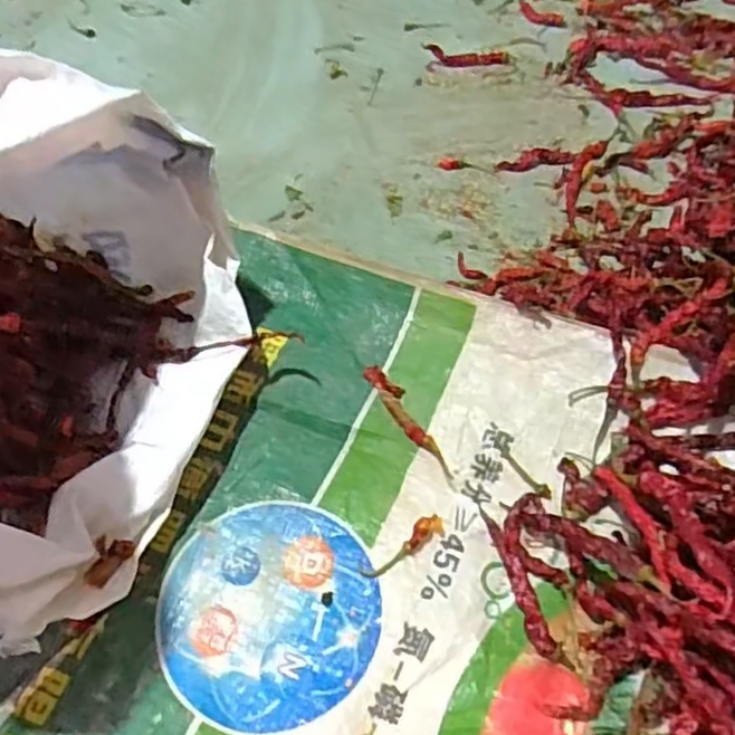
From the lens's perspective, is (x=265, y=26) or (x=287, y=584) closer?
(x=287, y=584)

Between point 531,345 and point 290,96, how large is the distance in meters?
0.412

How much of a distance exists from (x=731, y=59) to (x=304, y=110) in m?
0.462

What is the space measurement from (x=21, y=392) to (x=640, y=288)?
46.9 centimetres

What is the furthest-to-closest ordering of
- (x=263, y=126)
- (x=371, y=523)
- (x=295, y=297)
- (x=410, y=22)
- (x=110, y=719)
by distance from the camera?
(x=410, y=22)
(x=263, y=126)
(x=295, y=297)
(x=371, y=523)
(x=110, y=719)

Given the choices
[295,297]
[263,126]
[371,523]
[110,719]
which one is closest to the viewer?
[110,719]

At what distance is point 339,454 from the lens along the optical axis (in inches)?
21.67

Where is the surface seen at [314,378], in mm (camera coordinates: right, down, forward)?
(-41, 8, 581)

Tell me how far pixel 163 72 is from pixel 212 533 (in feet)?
1.760

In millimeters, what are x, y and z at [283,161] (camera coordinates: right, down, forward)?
(-84, -204, 742)

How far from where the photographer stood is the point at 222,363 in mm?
529

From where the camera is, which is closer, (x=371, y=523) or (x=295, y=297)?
(x=371, y=523)

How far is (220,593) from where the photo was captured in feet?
1.621

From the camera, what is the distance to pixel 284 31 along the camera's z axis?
86.1 cm

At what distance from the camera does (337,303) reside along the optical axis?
0.612 metres

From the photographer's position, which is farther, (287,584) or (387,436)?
(387,436)

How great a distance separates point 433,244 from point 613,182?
19.2 centimetres

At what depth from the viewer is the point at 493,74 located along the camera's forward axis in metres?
0.814

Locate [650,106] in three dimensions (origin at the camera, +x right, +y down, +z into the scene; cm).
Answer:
(29.5, -27.2, 78.1)

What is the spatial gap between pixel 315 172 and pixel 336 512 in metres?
0.363

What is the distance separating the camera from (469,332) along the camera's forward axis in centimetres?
58.4

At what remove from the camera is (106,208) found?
56.3cm

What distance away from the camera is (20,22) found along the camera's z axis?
2.825 ft
